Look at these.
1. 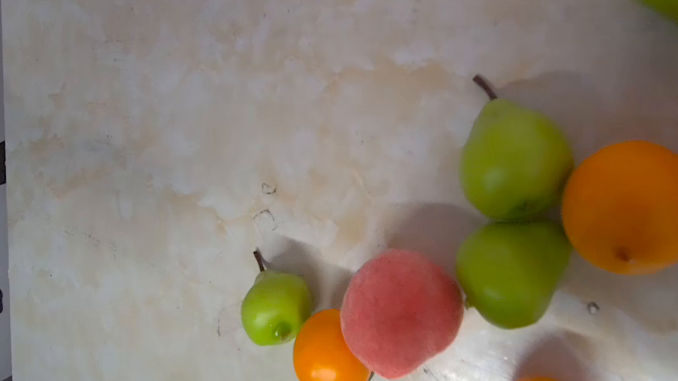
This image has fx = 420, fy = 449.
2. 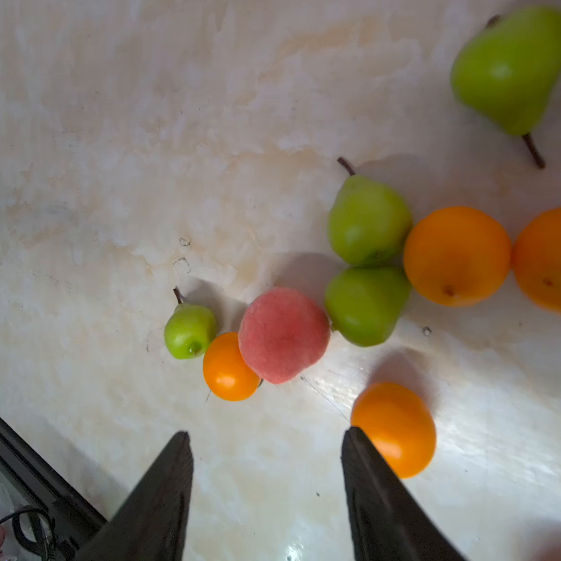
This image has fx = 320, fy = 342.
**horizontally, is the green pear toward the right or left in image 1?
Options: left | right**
right

